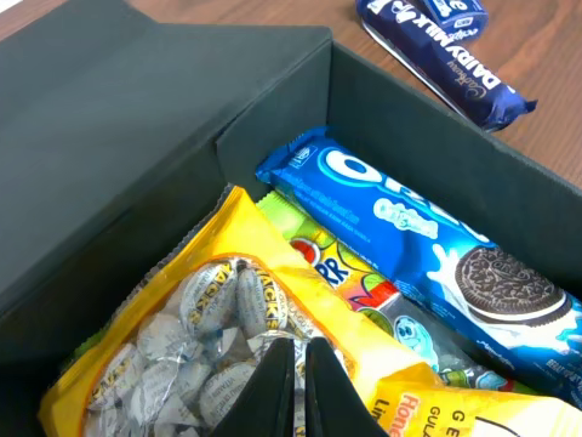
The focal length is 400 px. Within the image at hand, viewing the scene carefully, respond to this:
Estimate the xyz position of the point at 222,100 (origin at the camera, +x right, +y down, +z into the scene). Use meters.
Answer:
(-0.030, -0.052, 0.172)

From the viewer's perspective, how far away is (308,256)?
0.200 metres

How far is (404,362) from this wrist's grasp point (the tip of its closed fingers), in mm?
52

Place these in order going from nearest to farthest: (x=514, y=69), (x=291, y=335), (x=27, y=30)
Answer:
(x=291, y=335), (x=514, y=69), (x=27, y=30)

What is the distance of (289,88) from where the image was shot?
0.589 feet

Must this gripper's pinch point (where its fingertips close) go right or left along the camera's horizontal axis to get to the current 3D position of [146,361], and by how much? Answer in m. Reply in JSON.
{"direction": "left", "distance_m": 0.047}

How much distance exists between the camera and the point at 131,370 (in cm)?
12.6

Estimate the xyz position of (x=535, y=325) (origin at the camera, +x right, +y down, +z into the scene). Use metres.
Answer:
(0.100, 0.044, 0.158)

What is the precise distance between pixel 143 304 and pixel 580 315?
17.3 cm

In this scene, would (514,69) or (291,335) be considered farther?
(514,69)

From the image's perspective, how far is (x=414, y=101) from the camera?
169 millimetres

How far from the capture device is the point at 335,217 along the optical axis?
7.45 inches

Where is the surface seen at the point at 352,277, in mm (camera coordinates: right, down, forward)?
(30, 29, 191)

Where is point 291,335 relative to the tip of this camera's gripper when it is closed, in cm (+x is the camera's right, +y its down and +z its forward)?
(-0.1, 0.3, 2.9)

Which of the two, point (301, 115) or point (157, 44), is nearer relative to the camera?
point (301, 115)

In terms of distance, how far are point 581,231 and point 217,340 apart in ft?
0.478

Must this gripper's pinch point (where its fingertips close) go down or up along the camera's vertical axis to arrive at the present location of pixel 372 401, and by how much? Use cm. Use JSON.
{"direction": "down", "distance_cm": 2.3}

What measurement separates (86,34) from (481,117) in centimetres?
29.1

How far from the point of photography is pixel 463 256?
0.171m

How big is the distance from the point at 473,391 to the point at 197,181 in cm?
12.7

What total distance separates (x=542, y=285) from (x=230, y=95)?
158 millimetres

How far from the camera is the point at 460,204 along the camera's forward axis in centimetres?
19.1

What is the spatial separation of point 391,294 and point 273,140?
3.73 inches

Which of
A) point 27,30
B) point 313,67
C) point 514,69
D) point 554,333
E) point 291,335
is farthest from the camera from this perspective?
point 27,30

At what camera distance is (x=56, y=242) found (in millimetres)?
141

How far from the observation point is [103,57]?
290mm

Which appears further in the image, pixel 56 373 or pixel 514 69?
pixel 514 69
